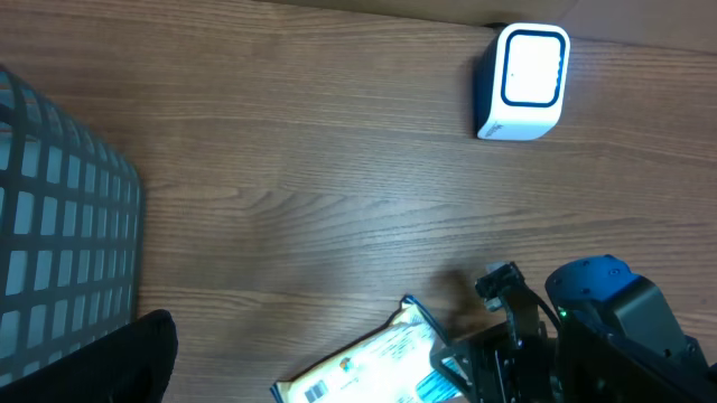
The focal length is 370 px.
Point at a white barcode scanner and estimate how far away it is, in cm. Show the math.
Position in the image: (521, 68)
Opposite edges: (519, 140), (523, 24)
Size in pixels = √((523 − 519)² + (140 − 24)²) = 116 px
True size ≈ 13.8 cm
Distance from the camera = focal length × true size / size in pixels = 370 × 13.8 / 116 = 44.0 cm
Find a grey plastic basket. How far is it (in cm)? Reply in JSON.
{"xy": [71, 184], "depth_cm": 26.8}
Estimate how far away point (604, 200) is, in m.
0.493
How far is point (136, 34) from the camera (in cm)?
45.9
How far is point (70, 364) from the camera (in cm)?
6.5
